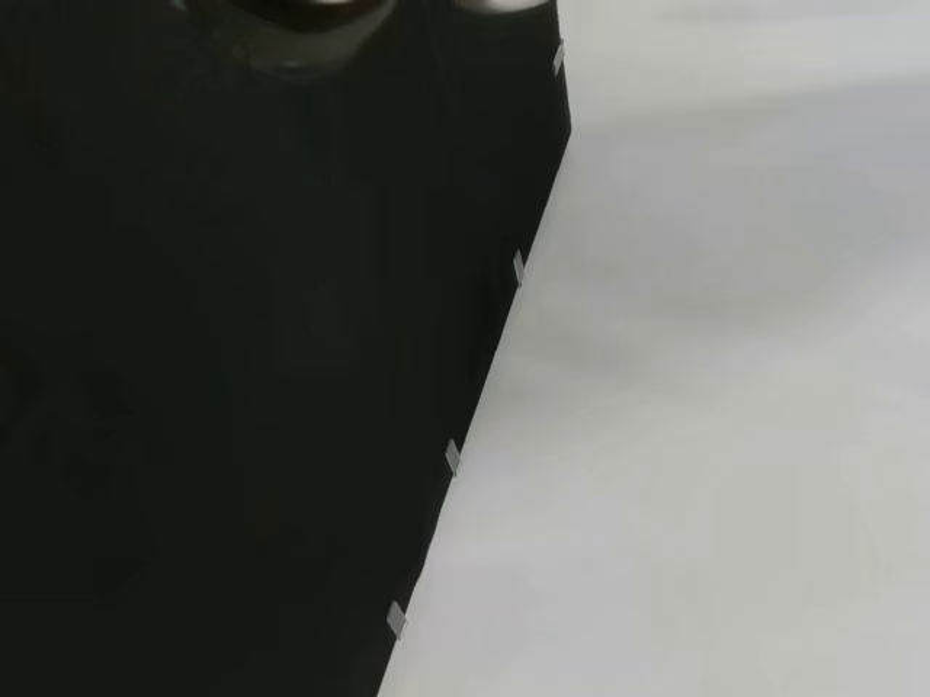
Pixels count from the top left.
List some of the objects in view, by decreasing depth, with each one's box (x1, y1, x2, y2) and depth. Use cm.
silver metal object: [445, 440, 461, 476], 89.1 cm
silver metal object: [387, 601, 407, 640], 80.2 cm

